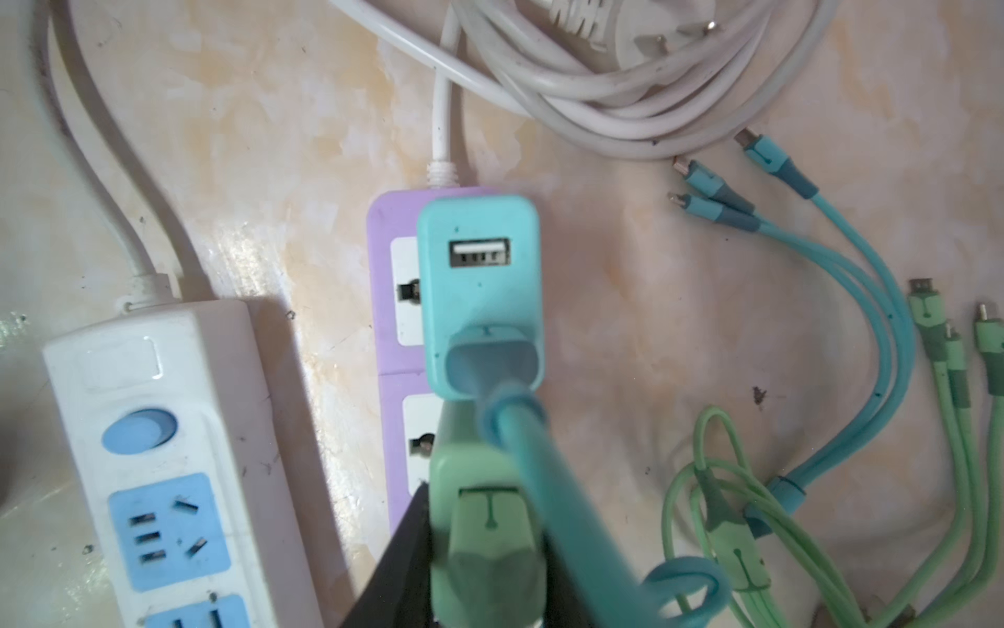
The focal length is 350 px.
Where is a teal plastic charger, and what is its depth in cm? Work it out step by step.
Location: (479, 234)
Endpoints: (421, 300), (541, 294)
Size in the image = √((541 − 421)² + (300 − 294)²) = 120 px
Actual size ≈ 2.5 cm
Distance = focal length × actual size ÷ size in the image = 350 × 2.5 ÷ 120 = 7.3 cm
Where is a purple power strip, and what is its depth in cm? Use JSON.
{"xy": [392, 219], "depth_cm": 11.5}
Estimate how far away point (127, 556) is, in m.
0.119
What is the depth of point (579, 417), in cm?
15.5
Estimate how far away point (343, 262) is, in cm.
14.4
